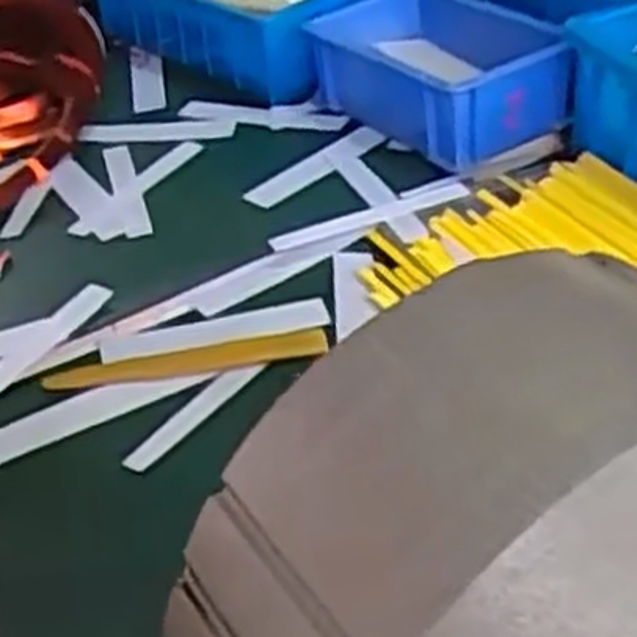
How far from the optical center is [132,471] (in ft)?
1.61

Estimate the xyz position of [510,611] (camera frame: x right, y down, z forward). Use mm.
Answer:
(30, 46, 195)

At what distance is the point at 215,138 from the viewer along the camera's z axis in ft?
2.33

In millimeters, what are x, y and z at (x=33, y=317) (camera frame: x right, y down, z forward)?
(-139, 0, 563)

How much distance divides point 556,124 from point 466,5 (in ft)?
0.34

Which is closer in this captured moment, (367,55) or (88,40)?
(367,55)

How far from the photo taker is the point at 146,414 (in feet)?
1.70

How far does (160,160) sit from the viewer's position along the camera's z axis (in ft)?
2.26

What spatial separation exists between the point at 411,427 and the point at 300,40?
20.86 inches

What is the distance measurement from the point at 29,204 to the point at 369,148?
20.0cm

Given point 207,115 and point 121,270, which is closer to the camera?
point 121,270

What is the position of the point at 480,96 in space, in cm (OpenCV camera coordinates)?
(8.5, -11.6, 61.4)

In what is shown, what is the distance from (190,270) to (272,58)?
22.4 centimetres

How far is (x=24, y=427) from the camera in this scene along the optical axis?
51.3cm

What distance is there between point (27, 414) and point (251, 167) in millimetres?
220

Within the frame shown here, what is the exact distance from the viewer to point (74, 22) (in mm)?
812

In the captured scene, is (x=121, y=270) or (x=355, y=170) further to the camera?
(x=355, y=170)

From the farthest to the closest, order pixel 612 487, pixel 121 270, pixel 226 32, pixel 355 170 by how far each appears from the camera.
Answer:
pixel 226 32 > pixel 355 170 > pixel 121 270 > pixel 612 487

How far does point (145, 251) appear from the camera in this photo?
60.7cm

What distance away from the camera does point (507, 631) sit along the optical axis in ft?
0.64

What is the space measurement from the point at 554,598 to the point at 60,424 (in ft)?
1.17

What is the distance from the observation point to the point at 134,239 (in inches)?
24.44

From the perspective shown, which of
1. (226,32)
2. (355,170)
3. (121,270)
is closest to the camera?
(121,270)
